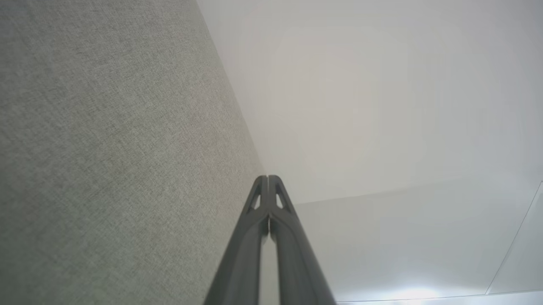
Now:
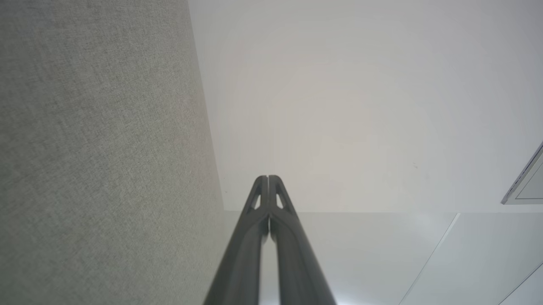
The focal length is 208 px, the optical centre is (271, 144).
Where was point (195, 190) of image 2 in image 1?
[245, 187]
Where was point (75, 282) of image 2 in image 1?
[157, 274]
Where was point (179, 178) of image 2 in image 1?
[228, 177]
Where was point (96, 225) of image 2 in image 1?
[165, 224]
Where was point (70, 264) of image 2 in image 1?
[150, 259]
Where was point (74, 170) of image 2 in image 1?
[138, 179]
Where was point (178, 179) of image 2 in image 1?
[227, 178]
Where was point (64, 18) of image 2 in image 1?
[104, 55]
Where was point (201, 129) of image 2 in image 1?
[239, 130]
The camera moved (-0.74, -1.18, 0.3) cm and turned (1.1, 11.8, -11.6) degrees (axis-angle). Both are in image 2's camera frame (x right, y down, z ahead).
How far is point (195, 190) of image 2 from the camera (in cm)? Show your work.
In image 1: (245, 187)
Lens distortion: small
Without the rotation = (245, 187) rotated by (-1.1, -11.8, 11.6) degrees = (191, 183)
Parallax in y = 183 - 190 = -7 px, too small to triangulate
Depth: about 32.2 cm
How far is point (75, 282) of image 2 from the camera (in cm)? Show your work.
In image 1: (157, 274)
Lens distortion: too large to triangulate
Depth: about 13.3 cm
